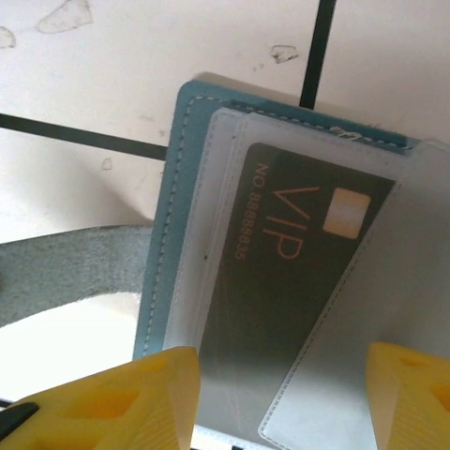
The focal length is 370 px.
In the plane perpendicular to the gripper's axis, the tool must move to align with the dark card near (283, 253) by 0.0 centimetres right and 2.5 centimetres up.
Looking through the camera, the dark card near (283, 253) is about 9.3 centimetres away.
